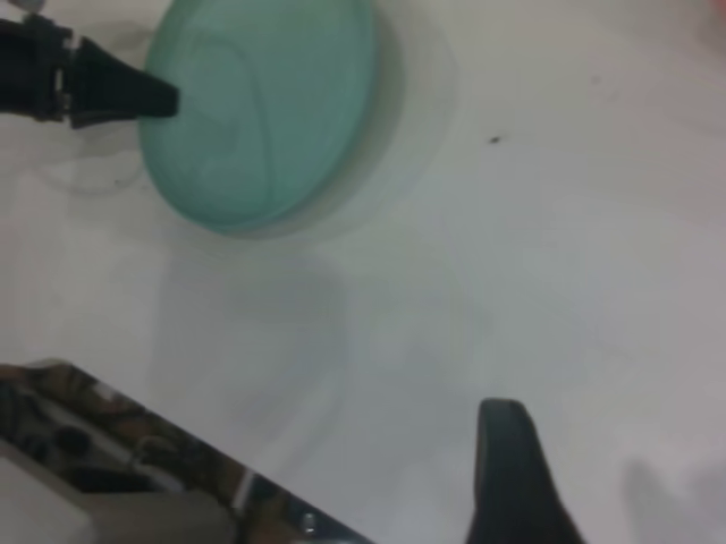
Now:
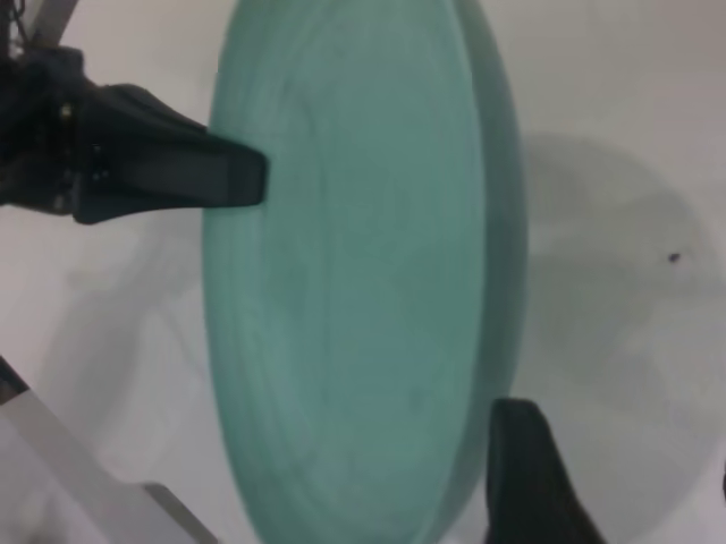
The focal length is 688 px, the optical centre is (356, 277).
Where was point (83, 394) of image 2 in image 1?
out of view
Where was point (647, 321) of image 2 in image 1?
[480, 191]
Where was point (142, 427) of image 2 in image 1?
[38, 318]
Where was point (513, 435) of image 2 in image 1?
on the gripper
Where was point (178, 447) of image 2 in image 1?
[80, 329]
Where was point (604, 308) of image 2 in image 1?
[450, 184]
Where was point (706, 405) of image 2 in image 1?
[518, 242]
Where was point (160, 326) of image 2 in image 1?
[53, 229]
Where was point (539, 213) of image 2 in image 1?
[403, 119]
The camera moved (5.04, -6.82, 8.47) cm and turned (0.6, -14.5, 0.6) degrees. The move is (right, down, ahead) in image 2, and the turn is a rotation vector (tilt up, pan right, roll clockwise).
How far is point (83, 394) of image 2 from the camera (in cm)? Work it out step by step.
Match in image 1: out of view, so can't triangulate
Depth by eye ≈ 55.5 cm
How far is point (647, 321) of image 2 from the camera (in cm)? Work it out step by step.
Match in image 1: (480, 191)
Lens distortion: small
Without the rotation = (480, 191) rotated by (-0.6, 14.5, -0.6) degrees = (671, 189)
Disparity in y = 189 − 321 = -132 px
Pixels from centre = 189 − 277 = -88 px
Depth = (focal length × move down − pixels from centre × move ahead) / disparity = (688 × (-6.82) − (-88) × 8.47) / (-132) = (-4692.16 − (-745.36)) / (-132) = -3946.8 / (-132) = 29.9 cm
